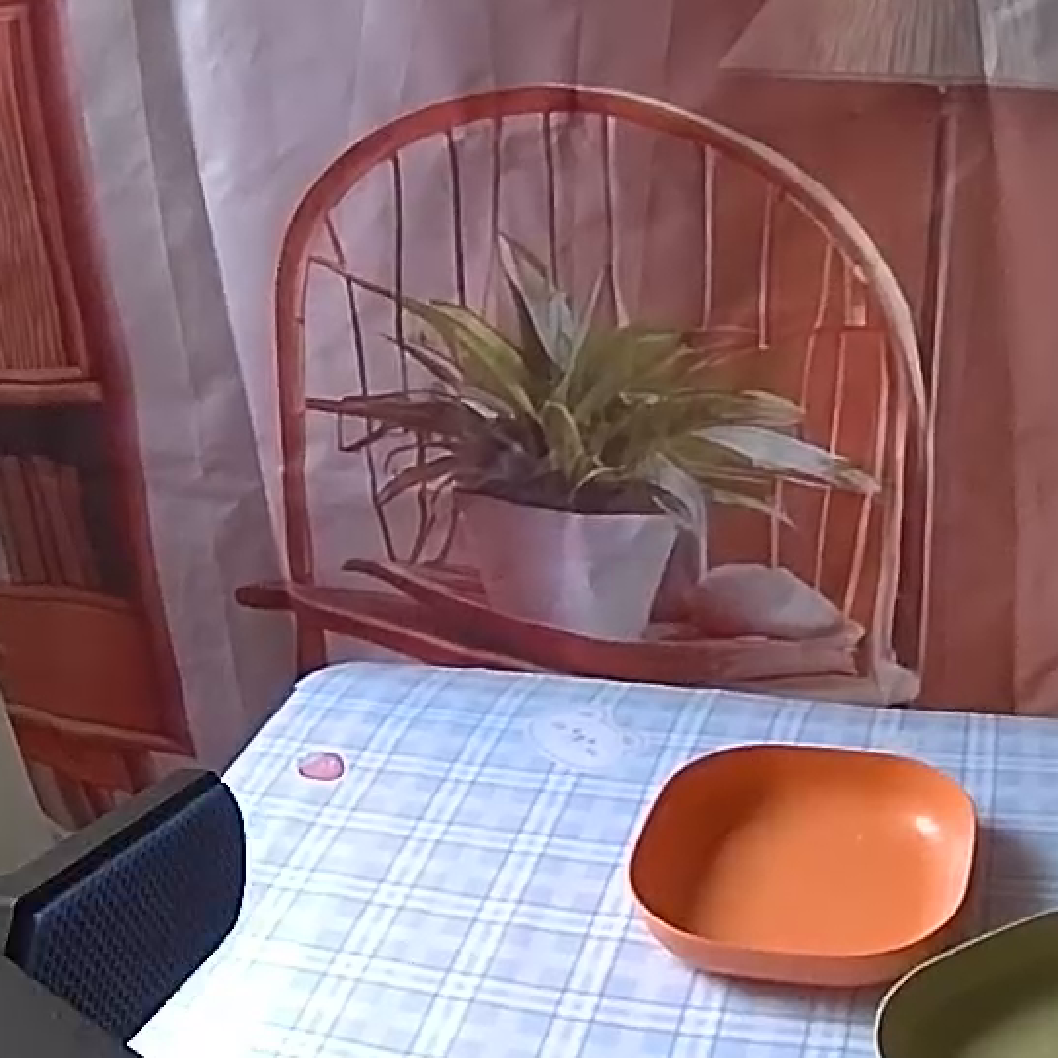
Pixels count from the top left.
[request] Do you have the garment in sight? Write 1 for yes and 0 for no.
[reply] 0
